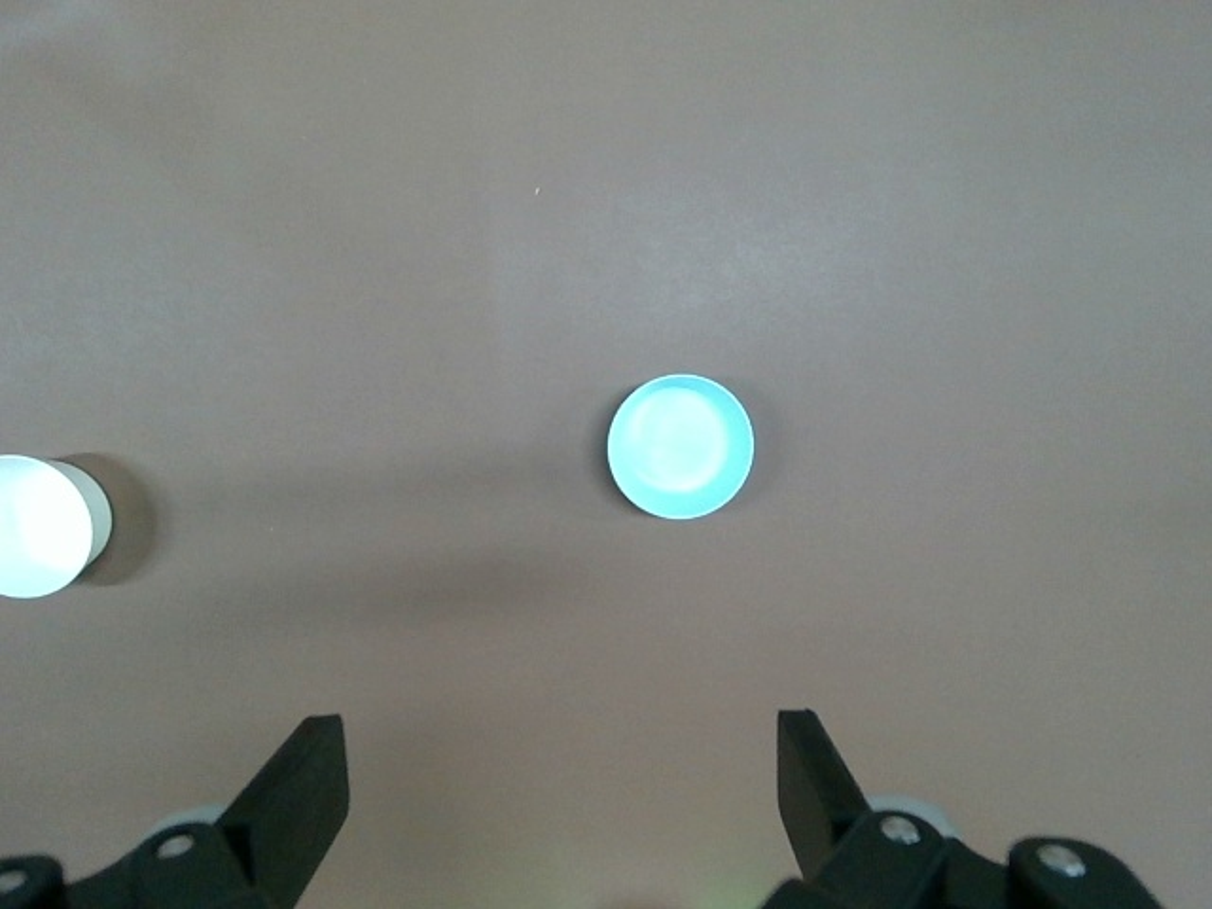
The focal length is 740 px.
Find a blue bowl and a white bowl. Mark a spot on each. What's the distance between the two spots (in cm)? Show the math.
Blue bowl: at (680, 447), depth ≈ 63.9 cm
White bowl: at (35, 523), depth ≈ 61.0 cm
Difference in the image plane ≈ 54.9 cm
Depth difference = 63.9 − 61.0 = 2.9 cm
Total distance = √(difference in the image plane² + depth difference²) = √(54.9² + 2.9²) = 55.0 cm
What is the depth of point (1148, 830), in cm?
70.5
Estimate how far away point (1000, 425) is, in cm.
64.4
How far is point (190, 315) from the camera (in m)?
0.622
